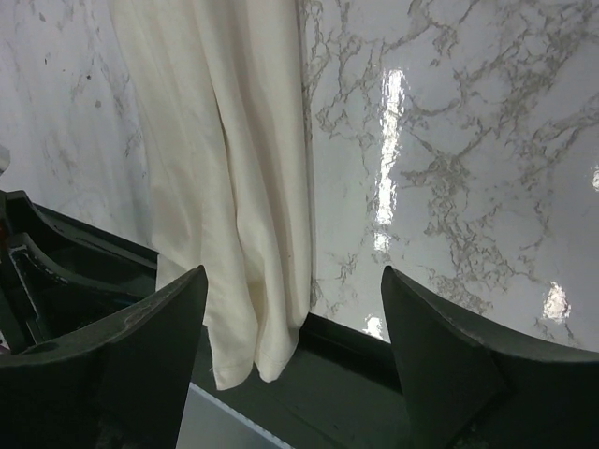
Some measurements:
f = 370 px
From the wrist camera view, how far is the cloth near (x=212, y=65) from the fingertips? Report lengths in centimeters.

14.6 centimeters

